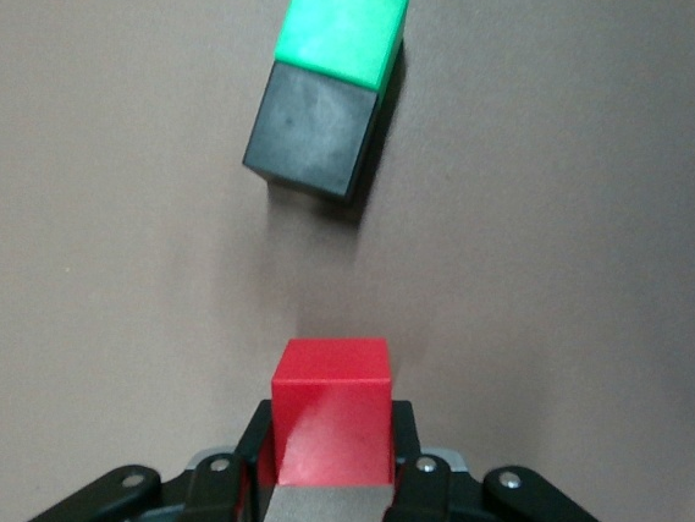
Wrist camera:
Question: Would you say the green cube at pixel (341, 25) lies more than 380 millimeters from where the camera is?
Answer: Nope

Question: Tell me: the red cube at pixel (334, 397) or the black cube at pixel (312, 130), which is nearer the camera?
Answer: The red cube

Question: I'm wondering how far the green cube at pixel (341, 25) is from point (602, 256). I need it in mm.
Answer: 130 millimeters

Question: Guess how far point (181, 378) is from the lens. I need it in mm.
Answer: 196 millimeters

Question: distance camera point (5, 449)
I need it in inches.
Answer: 8.0 inches

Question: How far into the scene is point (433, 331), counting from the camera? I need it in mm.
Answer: 188 millimeters

